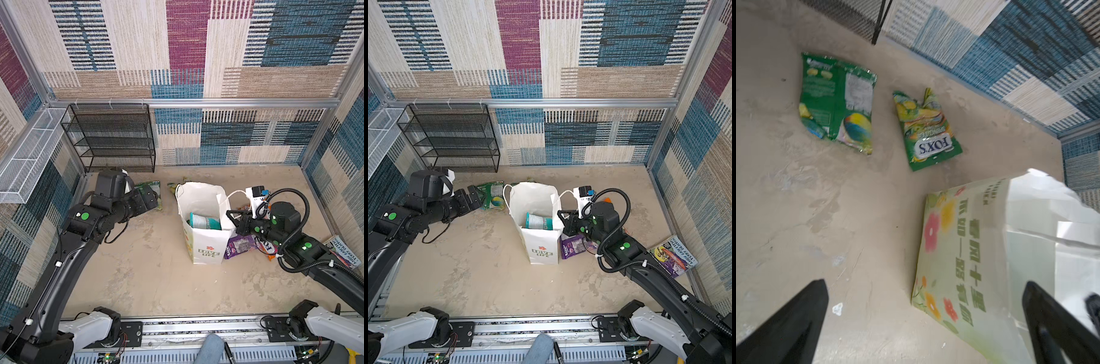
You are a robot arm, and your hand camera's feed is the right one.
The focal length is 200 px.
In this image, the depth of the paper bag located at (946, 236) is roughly 281 mm.
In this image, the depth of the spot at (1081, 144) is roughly 765 mm.
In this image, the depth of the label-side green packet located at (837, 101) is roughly 366 mm.
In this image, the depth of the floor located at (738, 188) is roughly 308 mm.
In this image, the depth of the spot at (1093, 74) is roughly 544 mm.
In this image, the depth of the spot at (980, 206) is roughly 224 mm.
